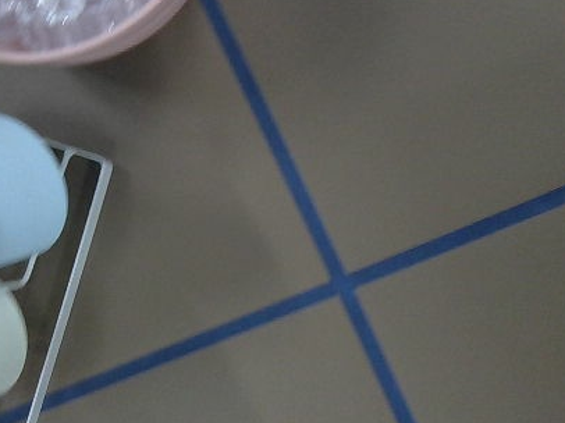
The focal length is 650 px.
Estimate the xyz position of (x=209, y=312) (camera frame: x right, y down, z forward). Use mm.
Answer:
(-45, 62, 394)

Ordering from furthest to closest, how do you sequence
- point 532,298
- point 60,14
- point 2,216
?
1. point 532,298
2. point 60,14
3. point 2,216

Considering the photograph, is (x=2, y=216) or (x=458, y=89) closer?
(x=2, y=216)

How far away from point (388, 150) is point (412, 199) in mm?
32

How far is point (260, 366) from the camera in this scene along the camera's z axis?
1.280 feet

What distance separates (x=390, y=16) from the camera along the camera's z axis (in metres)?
0.392

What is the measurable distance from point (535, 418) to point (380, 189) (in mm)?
158

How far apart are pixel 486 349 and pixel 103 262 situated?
9.29 inches

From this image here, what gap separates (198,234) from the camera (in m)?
0.396

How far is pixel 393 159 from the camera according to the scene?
1.276ft

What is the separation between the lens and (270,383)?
0.389 metres

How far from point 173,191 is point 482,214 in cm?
18.3

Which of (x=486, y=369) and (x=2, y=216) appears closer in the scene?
(x=2, y=216)

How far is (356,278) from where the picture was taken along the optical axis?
38.8cm

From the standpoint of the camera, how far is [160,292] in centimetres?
39.7

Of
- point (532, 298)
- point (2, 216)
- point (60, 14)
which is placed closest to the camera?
point (2, 216)

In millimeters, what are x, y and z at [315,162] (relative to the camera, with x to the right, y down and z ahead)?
(19, -29, 392)

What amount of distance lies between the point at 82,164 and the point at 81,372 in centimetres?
13.2

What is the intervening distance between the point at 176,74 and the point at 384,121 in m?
0.130

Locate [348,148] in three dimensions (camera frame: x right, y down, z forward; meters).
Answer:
(0.039, -0.037, 0.391)

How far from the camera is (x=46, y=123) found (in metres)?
0.407

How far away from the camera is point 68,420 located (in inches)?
15.69

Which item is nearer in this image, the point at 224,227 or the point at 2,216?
the point at 2,216
